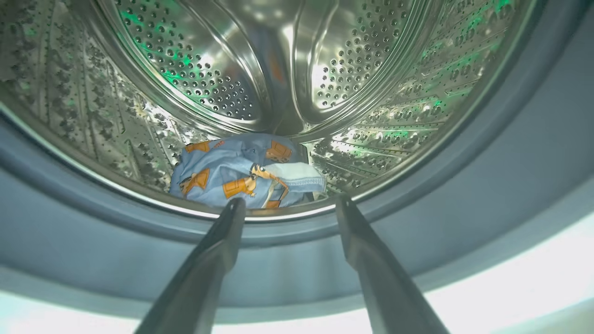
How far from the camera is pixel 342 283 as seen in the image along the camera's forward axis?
14.1 centimetres

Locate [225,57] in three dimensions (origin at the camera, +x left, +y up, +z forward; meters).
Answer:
(0.112, 0.165, 0.354)

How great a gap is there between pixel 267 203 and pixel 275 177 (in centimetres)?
2.9

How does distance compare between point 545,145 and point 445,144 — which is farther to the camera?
point 445,144

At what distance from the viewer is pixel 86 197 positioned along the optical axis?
145 mm

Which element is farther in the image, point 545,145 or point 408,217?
point 408,217

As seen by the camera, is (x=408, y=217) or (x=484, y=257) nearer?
(x=484, y=257)

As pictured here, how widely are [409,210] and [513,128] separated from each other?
6.8 cm

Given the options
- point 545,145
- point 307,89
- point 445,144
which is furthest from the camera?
point 307,89

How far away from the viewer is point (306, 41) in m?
0.344

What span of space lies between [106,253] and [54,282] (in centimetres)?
2.7

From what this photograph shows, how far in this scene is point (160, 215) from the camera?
17.6 cm

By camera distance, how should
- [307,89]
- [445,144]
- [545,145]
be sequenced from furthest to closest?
1. [307,89]
2. [445,144]
3. [545,145]

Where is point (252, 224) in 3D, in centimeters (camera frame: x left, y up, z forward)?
(3.7, -5.2, 18.9)

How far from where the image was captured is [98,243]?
0.134 meters

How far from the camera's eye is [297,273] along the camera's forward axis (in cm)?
15.2

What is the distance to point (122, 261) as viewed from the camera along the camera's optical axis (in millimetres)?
136

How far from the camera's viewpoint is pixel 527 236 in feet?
0.307

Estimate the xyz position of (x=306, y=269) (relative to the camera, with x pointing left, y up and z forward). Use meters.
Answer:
(-0.006, -0.073, 0.154)

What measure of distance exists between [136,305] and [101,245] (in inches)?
1.68

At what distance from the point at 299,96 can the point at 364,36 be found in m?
0.131

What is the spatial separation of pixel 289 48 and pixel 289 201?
243 millimetres

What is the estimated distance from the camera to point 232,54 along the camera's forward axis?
13.97 inches
